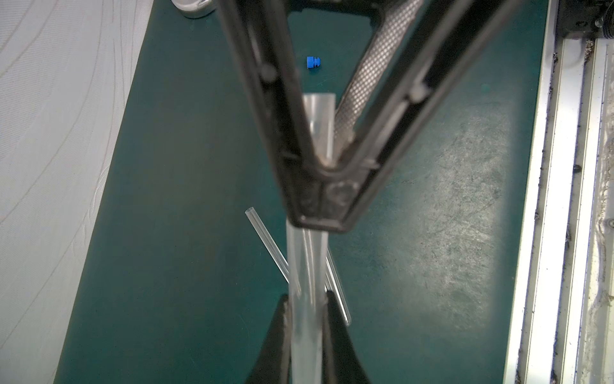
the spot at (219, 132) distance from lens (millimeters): 398
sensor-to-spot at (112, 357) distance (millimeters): 404
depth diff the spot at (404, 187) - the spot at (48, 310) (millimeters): -111
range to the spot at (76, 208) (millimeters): 417
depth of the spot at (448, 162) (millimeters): 285
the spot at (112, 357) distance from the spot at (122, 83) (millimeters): 513
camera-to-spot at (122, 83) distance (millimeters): 462
